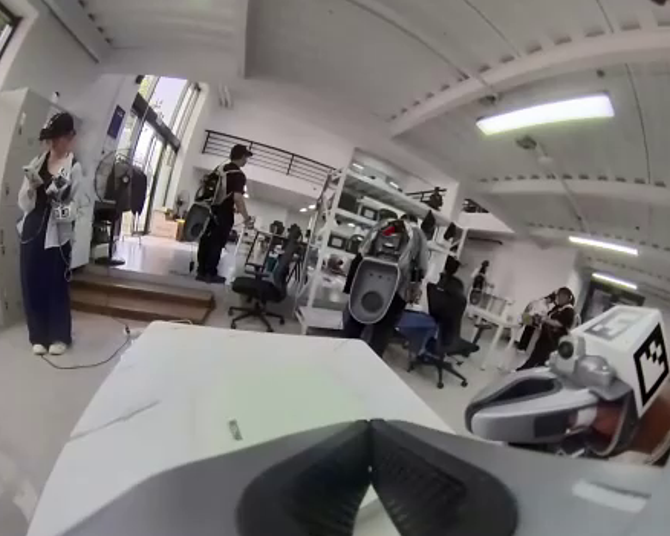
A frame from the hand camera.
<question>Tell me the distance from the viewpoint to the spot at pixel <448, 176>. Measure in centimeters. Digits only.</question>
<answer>341.6</answer>
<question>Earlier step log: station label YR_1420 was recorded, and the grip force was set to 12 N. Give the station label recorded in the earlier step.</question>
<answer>The recorded station label was YR_1420.</answer>
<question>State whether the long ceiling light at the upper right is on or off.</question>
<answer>Switched on</answer>
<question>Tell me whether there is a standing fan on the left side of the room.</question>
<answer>Yes, a standing fan is on the left side of the room.</answer>
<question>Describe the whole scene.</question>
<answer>A wide-angle view shows a bright white workspace with a pale table in front and dark gripper jaws at the bottom edge. Several people are around the room, some wearing or holding equipment, among office chairs and shelving. A device with a black-and-white square marker is on the right, and wooden steps lead to a raised area on the left.</answer>
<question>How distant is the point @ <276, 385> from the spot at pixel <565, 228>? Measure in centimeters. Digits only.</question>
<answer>574.9</answer>
